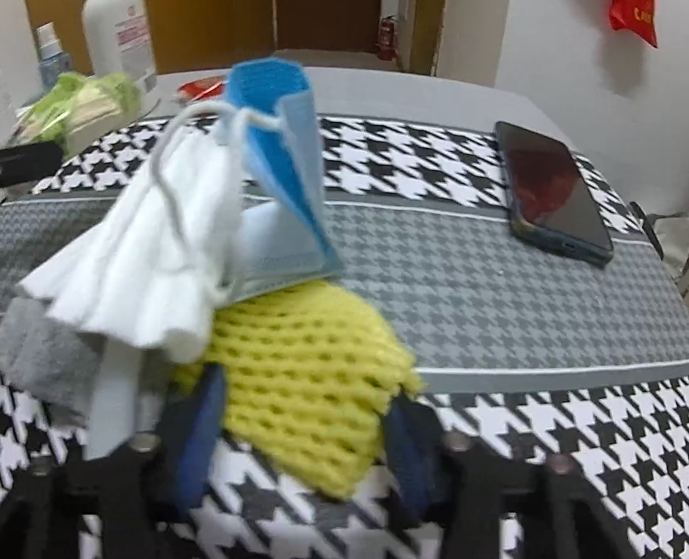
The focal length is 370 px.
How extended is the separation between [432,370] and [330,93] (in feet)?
0.98

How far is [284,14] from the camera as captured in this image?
9.585 feet

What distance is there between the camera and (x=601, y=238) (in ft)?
0.64

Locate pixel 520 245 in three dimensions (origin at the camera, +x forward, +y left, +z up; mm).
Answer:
(200, -106, 20)

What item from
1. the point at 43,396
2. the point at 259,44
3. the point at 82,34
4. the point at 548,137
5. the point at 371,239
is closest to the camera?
the point at 43,396

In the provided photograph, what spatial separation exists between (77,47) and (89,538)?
5.582ft

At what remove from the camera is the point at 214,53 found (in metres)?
1.73

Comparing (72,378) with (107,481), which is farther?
(72,378)

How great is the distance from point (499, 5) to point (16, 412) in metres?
1.44

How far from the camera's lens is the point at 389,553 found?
95mm

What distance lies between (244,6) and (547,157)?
9.011 ft

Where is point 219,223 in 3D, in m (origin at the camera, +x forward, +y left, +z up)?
(0.124, 0.044, 0.020)

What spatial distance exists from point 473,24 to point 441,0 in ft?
3.84

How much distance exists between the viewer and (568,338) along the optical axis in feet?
0.52

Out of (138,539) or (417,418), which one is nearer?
(138,539)

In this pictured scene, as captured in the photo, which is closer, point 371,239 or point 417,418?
point 417,418

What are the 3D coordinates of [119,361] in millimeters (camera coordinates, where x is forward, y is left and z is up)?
(102, 74, -28)

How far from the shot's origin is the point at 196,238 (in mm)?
113

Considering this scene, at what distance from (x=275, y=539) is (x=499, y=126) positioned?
33.5 cm

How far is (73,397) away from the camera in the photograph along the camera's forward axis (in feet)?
0.33

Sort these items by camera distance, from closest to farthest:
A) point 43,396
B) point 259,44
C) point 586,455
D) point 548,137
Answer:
point 43,396 < point 586,455 < point 548,137 < point 259,44

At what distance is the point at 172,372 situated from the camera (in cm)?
12.1

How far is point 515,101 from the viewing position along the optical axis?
392 mm
